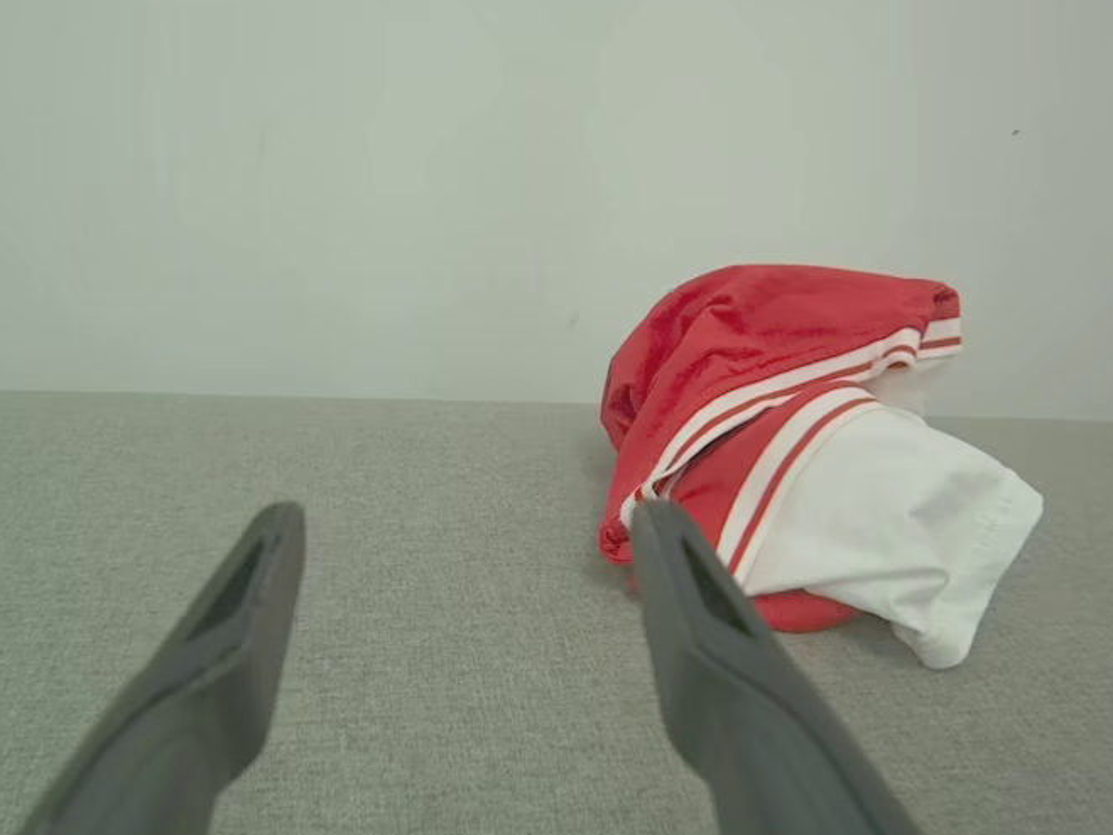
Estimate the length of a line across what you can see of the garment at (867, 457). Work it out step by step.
Real size ≈ 17.0 cm
Endpoints: (604, 394), (1040, 499)
Apparent size = √((1040 − 604)² + (499 − 394)²) = 448 px
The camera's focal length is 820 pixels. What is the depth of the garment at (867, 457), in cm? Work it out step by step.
Distance from the camera = focal length × real size / apparent size = 820 × 17.0 / 448 = 31.1 cm
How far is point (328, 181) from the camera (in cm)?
63.9
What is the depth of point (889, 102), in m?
0.659
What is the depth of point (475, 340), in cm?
70.8
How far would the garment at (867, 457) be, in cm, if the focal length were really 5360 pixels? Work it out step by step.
Distance from the camera = focal length × real size / apparent size = 5360 × 17.0 / 448 = 203.4 cm
